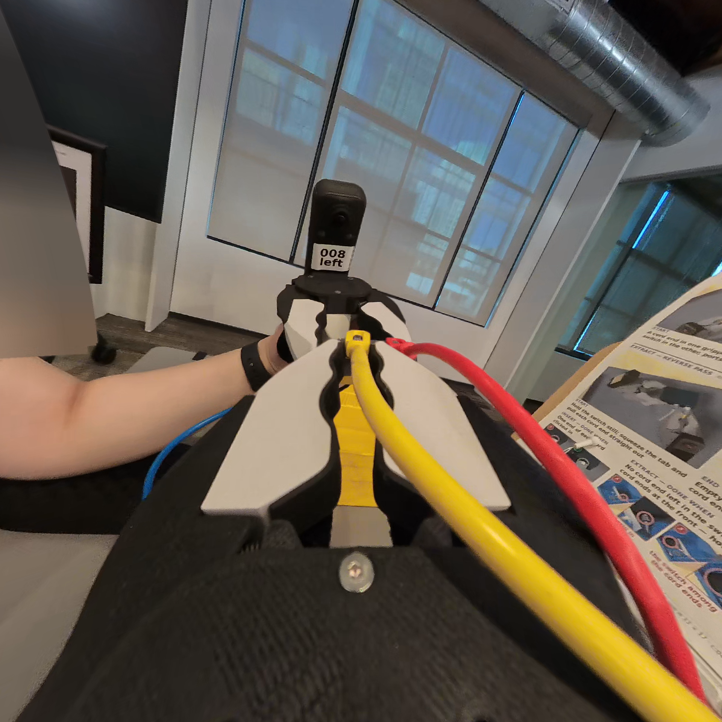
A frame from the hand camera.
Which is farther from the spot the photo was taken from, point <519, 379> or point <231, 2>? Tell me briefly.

Point <519, 379>.

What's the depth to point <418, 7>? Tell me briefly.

Estimated at 2.21 meters.

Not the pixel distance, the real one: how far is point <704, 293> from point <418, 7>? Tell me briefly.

It's about 3.11 meters.

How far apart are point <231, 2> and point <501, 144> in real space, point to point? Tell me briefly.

It's about 2.33 meters.

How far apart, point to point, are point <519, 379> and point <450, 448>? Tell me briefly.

3.86 meters

